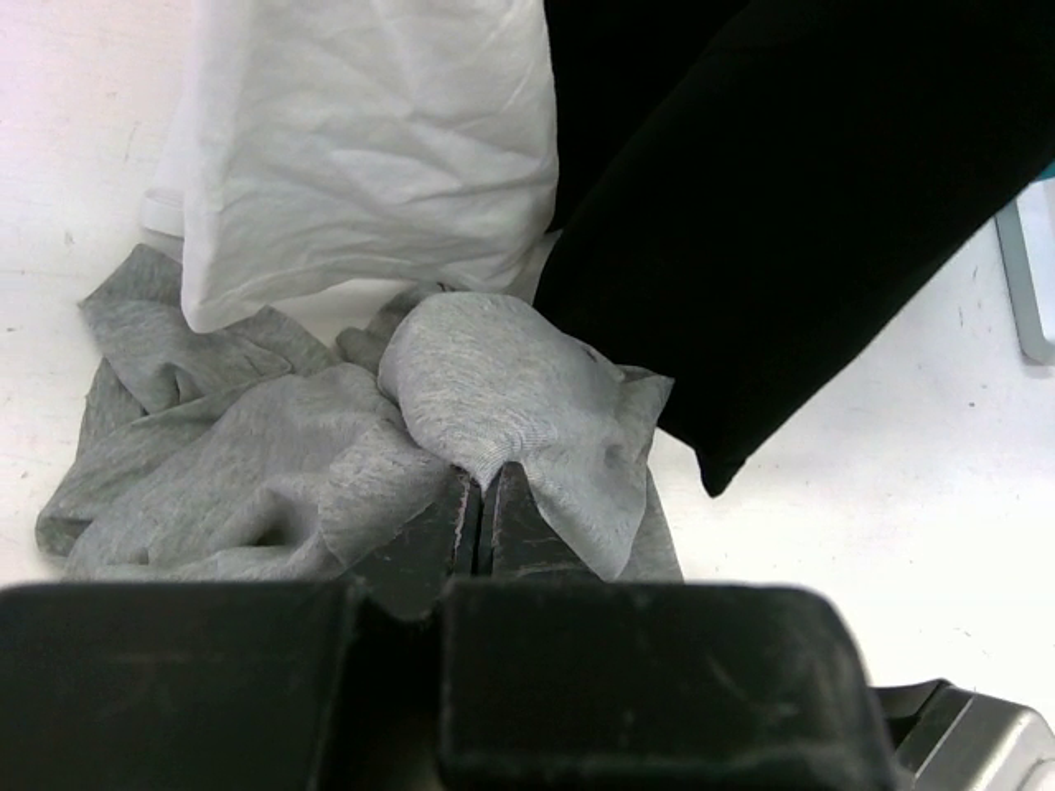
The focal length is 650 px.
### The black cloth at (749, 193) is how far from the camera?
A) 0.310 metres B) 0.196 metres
B) 0.196 metres

